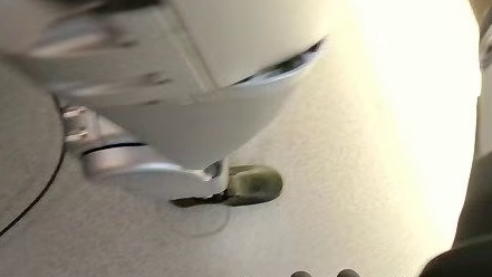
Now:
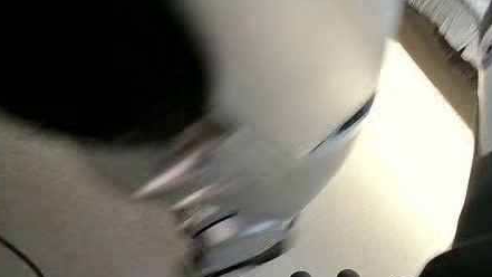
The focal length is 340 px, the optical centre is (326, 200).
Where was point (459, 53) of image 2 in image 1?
out of view
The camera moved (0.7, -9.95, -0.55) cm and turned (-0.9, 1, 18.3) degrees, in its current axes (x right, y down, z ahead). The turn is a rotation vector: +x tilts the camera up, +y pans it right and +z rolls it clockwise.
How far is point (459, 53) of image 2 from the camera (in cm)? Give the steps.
Match in image 1: out of view, so can't triangulate
Estimated depth ~ 47.6 cm
